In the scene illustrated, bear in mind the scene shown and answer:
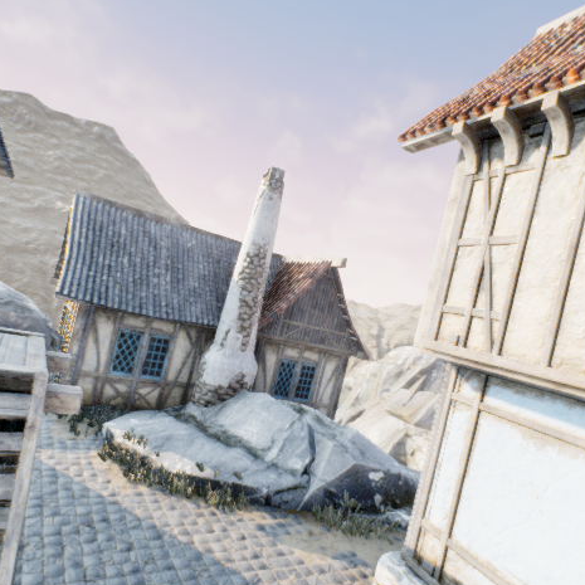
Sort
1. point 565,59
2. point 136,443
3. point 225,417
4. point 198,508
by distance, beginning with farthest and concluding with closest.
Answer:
point 225,417
point 136,443
point 198,508
point 565,59

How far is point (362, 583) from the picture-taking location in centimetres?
669

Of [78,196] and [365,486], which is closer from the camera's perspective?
[365,486]

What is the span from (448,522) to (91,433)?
8.04m

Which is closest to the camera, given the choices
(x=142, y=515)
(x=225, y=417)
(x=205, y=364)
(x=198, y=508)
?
(x=142, y=515)

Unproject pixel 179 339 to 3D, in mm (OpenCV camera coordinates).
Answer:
(-3479, 1420, 11909)

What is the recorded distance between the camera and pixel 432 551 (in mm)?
5520

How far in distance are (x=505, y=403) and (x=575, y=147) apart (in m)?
2.99

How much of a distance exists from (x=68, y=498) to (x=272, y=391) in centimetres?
729

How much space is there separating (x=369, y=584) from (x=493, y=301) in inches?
202

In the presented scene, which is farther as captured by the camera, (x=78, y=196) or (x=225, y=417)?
(x=78, y=196)

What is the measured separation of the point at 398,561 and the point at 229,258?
1047 centimetres

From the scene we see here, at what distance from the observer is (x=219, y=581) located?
572 centimetres

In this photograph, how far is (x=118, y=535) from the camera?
6056 mm

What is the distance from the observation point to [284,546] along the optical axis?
707 centimetres

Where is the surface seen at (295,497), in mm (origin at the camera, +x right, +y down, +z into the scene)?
(12, 4385, 8568)

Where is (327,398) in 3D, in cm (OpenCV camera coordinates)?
(118, 380, 1453)

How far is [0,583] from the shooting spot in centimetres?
213

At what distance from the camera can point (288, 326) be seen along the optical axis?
43.0ft

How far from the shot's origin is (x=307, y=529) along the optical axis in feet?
25.8

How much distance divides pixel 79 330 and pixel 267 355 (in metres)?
5.63

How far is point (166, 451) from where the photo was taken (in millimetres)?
8901
